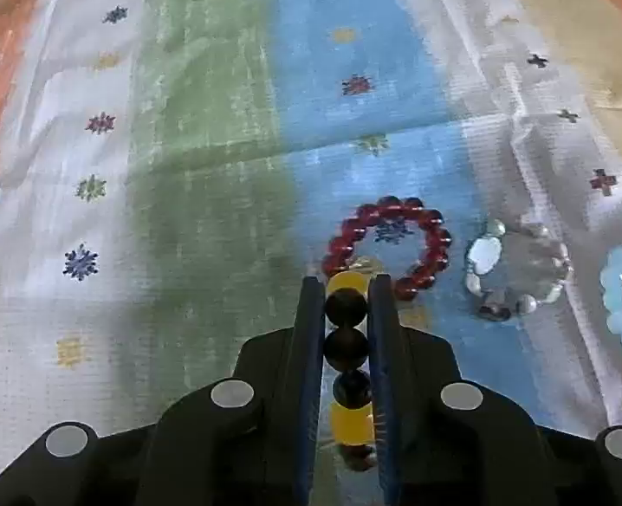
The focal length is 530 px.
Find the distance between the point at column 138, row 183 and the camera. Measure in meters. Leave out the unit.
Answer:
0.331
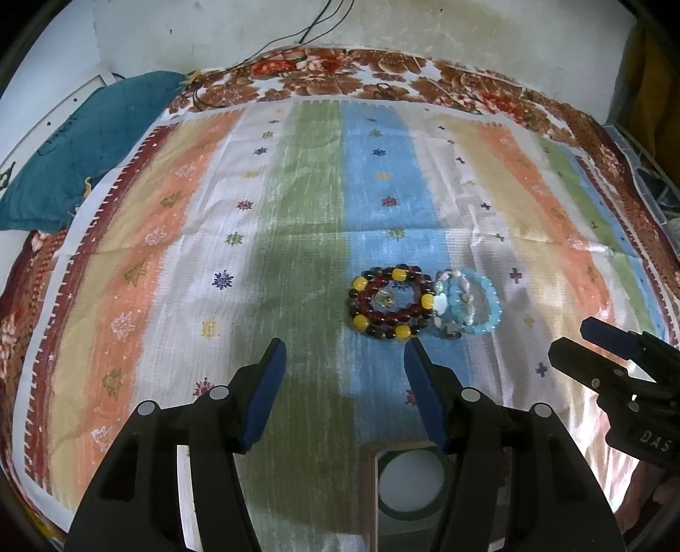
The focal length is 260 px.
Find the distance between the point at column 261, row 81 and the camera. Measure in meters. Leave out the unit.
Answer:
0.530
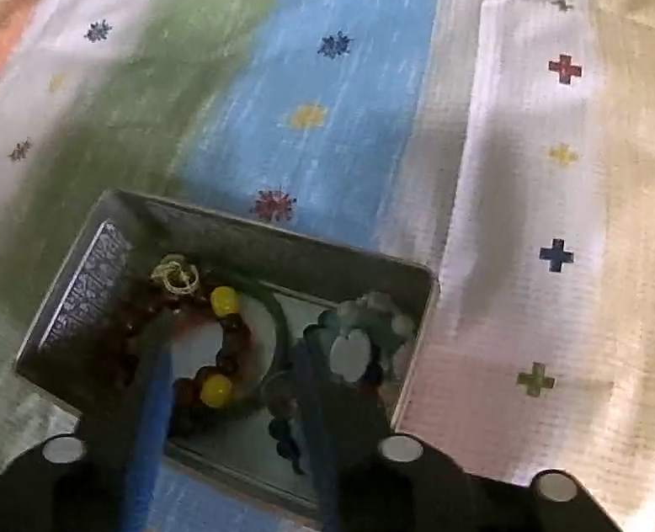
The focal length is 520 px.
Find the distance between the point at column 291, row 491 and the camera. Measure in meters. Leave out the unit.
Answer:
0.205
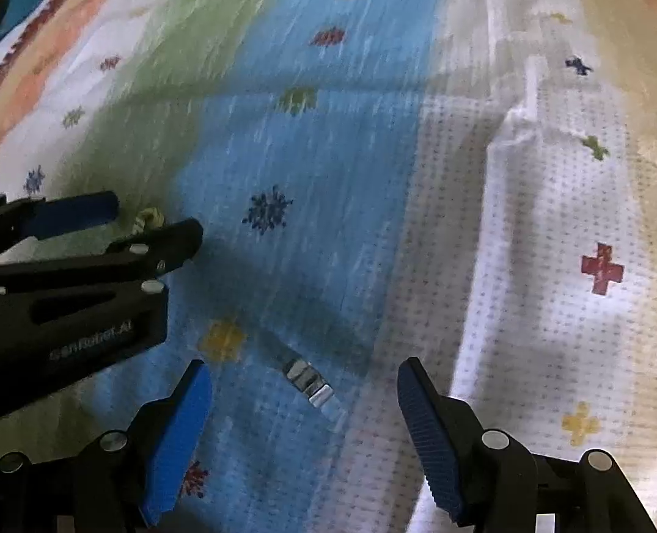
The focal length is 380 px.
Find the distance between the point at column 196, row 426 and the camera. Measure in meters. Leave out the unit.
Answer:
0.096
